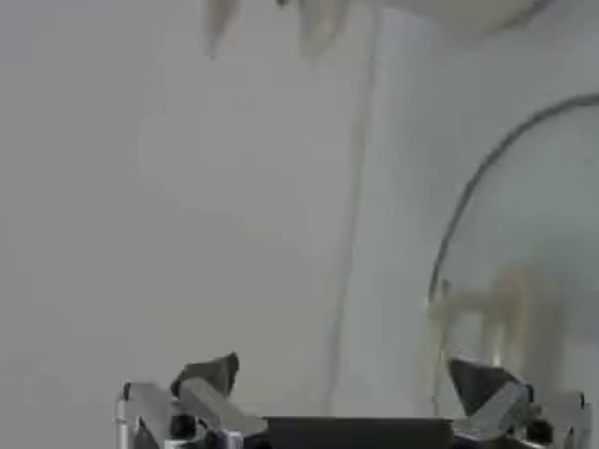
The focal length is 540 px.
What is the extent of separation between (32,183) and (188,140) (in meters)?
0.174

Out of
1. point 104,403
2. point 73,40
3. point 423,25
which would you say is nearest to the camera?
point 423,25

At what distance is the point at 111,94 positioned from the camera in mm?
597

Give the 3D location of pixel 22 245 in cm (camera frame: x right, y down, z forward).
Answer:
(-30.5, 2.4, 60.7)

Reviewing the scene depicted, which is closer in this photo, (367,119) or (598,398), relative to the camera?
(598,398)

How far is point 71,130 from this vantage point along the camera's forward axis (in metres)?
0.597

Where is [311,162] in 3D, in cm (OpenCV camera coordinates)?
(1.5, -7.4, 64.4)

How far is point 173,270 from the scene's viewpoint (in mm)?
638

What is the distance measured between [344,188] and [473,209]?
29.3cm

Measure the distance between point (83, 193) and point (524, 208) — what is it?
0.476 metres

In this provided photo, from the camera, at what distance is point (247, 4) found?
1.989 ft

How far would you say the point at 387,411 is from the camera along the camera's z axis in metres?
0.499

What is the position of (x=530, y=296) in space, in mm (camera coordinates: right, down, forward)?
(131, 41, 302)

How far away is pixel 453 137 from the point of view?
40.1cm

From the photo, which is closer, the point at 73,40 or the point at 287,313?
the point at 73,40

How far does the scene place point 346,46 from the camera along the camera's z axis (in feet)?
2.069

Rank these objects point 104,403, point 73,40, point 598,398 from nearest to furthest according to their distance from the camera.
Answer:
point 598,398, point 73,40, point 104,403

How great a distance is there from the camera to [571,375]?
0.266m

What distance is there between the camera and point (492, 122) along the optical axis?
0.347m

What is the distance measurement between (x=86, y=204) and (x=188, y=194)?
0.112 m

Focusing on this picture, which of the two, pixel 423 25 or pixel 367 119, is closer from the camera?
pixel 423 25

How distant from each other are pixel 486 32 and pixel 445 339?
0.713ft

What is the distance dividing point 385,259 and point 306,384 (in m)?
0.240
